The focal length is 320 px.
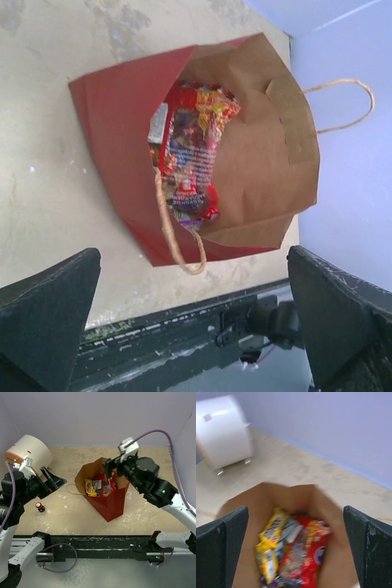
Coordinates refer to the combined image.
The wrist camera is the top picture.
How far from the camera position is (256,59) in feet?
1.30

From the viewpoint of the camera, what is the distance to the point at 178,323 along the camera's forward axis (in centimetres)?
57.1

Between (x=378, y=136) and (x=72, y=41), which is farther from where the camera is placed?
(x=378, y=136)

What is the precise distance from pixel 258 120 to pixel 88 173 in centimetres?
27.3

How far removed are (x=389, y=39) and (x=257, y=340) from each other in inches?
31.84

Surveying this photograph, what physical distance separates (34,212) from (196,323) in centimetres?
35.2

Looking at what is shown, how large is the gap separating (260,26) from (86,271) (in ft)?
2.90

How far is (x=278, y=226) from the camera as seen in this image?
0.38 m

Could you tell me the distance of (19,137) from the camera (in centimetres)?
41.9

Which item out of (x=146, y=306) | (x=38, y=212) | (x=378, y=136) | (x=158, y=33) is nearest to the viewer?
(x=38, y=212)

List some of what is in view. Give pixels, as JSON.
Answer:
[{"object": "large red-and-clear bag", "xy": [190, 155]}]

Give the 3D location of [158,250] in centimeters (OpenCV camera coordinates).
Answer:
(-5.6, 8.2, 48.3)

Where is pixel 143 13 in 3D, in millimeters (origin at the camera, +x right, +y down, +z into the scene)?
(-94, -327, 573)

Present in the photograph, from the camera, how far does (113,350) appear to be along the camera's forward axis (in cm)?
48.3

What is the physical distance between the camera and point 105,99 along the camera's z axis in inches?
14.12

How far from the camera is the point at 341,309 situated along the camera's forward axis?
88 mm

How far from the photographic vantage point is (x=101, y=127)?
0.38m

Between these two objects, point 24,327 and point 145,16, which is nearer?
point 24,327
